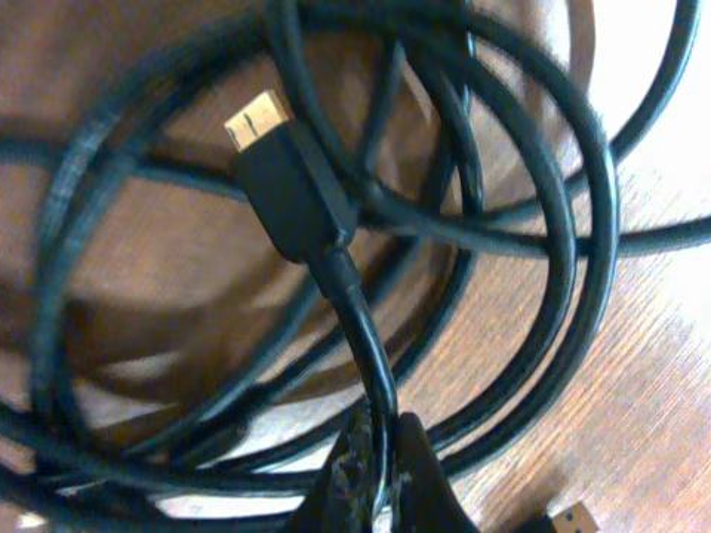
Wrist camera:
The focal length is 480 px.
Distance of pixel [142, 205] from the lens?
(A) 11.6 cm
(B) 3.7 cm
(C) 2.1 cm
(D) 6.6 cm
(A) 11.6 cm
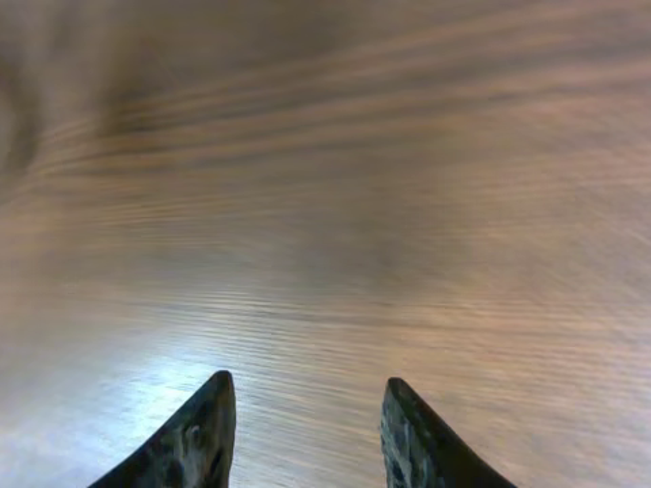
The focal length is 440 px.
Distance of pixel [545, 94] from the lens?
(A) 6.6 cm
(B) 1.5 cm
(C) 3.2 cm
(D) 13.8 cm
(D) 13.8 cm
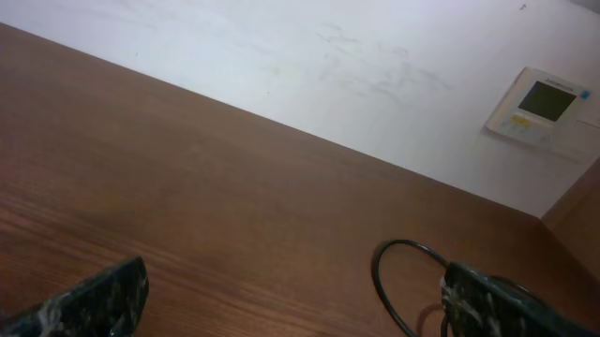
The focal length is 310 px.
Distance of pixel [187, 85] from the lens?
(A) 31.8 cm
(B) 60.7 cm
(B) 60.7 cm
